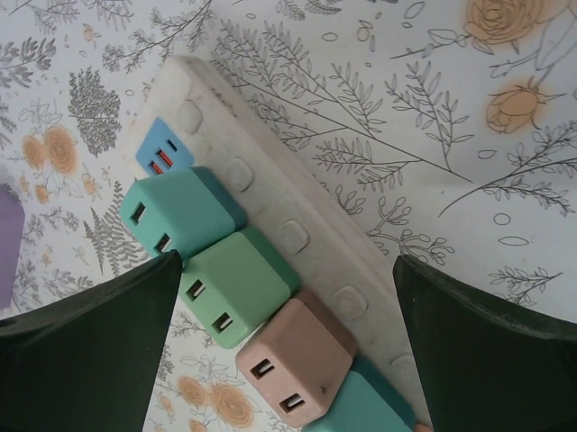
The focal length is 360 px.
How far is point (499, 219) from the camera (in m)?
0.160
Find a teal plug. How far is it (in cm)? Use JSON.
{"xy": [181, 211], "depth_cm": 15.3}
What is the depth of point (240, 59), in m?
0.199
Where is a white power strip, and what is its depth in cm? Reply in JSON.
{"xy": [335, 258], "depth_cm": 16.2}
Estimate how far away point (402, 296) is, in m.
0.137
